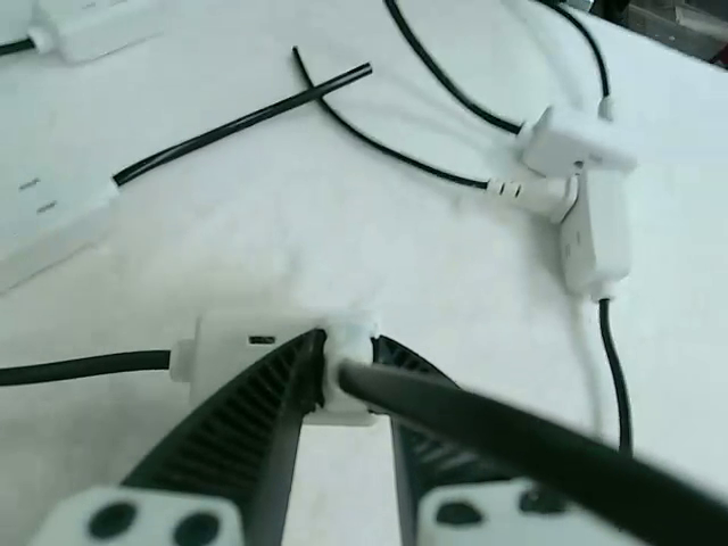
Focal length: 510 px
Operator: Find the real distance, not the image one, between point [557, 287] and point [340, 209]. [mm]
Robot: 106 mm
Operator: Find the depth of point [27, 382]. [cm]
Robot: 17 cm
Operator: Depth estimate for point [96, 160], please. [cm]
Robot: 21 cm
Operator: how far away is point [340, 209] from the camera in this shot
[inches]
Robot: 9 in
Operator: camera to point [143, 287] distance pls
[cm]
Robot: 19 cm
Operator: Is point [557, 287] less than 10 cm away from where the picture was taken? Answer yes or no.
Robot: no
